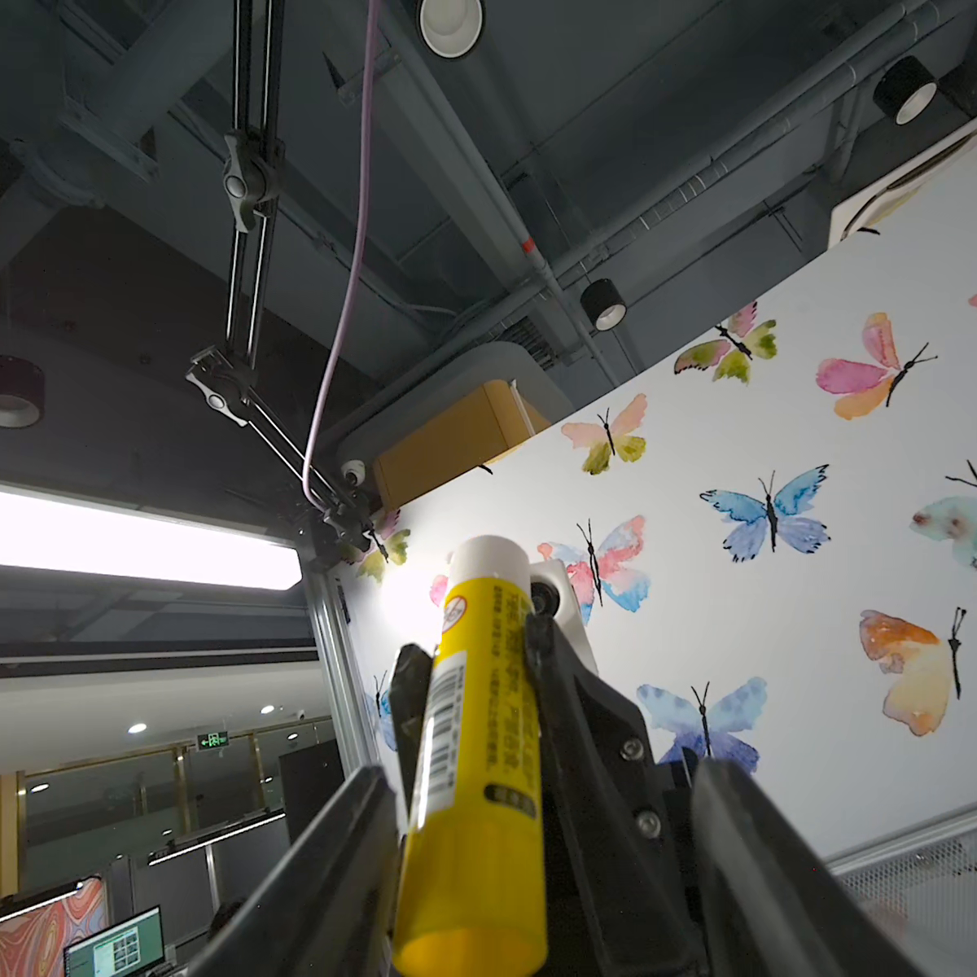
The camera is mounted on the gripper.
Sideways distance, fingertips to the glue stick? Estimate: 0.010 metres left.
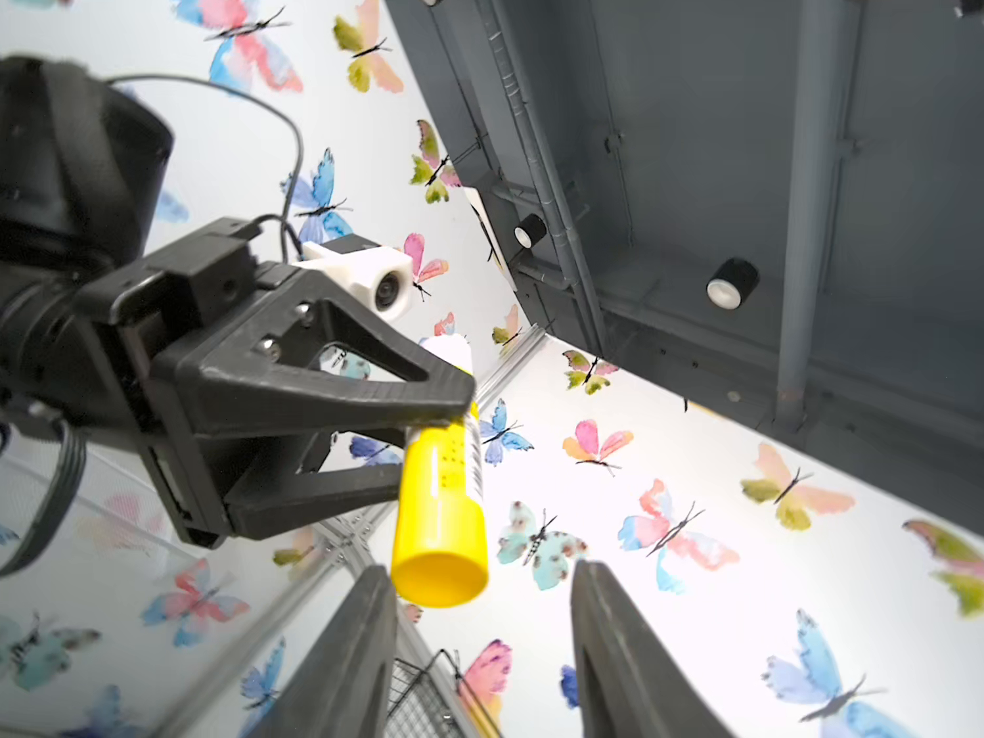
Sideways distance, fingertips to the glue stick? Estimate: 0.008 metres left.
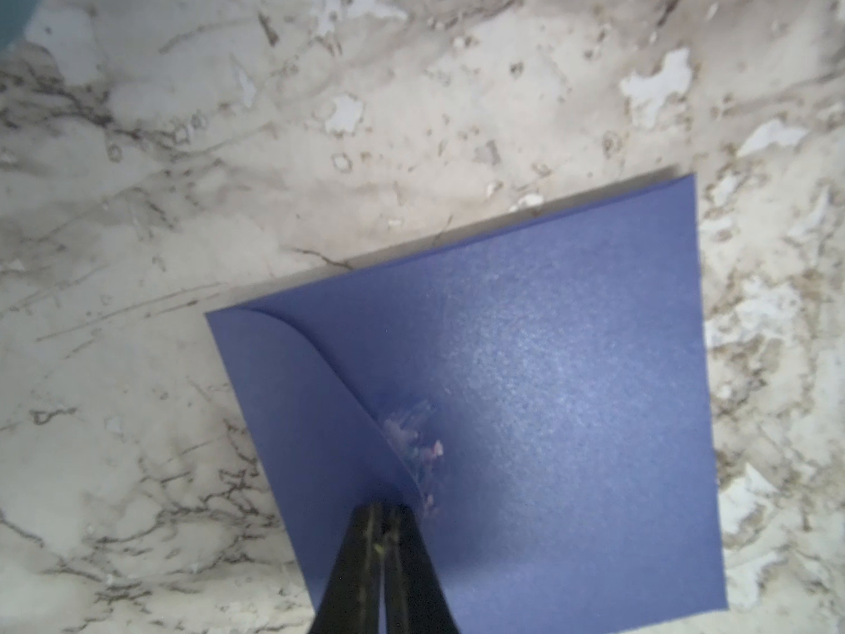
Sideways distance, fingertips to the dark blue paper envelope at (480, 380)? Estimate: 0.024 metres right.
